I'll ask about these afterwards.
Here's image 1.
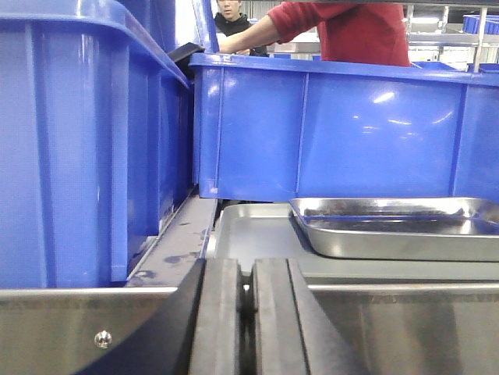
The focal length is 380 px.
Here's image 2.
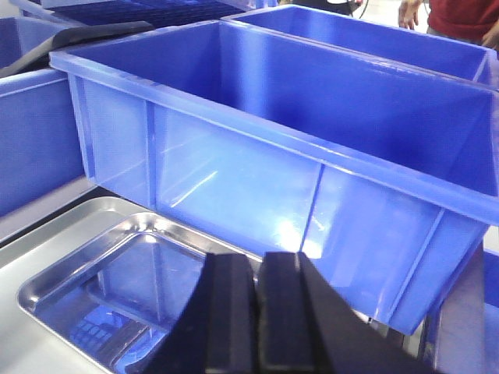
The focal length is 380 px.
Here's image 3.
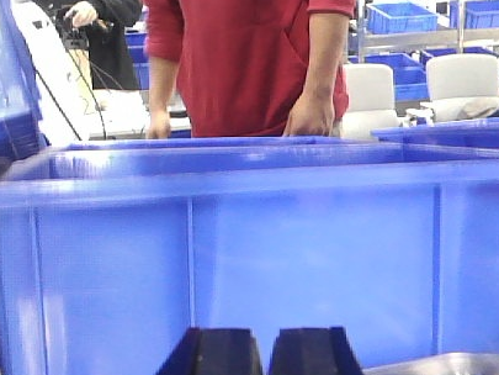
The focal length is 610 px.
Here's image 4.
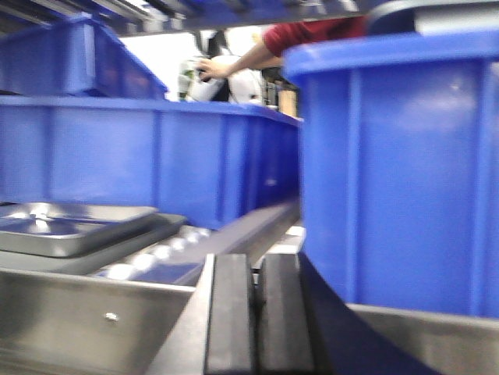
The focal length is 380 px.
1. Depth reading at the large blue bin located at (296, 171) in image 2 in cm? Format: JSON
{"value_cm": 34.6}
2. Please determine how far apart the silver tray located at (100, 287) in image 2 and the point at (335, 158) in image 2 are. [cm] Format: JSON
{"value_cm": 26.8}
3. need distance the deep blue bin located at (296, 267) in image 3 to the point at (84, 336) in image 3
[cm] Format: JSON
{"value_cm": 16.3}
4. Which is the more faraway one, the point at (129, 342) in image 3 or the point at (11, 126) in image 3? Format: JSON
{"value": "point at (11, 126) in image 3"}
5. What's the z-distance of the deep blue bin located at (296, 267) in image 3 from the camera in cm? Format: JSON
{"value_cm": 46.8}
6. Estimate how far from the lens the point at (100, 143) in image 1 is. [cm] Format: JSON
{"value_cm": 22.2}
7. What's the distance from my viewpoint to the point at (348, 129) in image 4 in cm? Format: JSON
{"value_cm": 23.5}
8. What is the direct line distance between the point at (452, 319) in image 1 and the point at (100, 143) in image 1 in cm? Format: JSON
{"value_cm": 22.5}
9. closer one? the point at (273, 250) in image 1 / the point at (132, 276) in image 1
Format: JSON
{"value": "point at (132, 276) in image 1"}
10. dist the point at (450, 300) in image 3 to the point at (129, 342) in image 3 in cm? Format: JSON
{"value_cm": 26.1}
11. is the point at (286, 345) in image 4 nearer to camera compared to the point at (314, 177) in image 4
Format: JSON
{"value": true}
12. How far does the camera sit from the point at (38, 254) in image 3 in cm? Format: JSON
{"value_cm": 41.8}
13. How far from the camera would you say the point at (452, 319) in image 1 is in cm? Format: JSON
{"value_cm": 22.2}
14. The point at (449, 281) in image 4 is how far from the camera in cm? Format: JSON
{"value_cm": 22.8}
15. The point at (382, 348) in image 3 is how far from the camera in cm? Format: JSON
{"value_cm": 49.3}
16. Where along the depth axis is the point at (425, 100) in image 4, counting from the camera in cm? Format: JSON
{"value_cm": 21.8}
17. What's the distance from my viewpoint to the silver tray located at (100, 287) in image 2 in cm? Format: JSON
{"value_cm": 39.6}
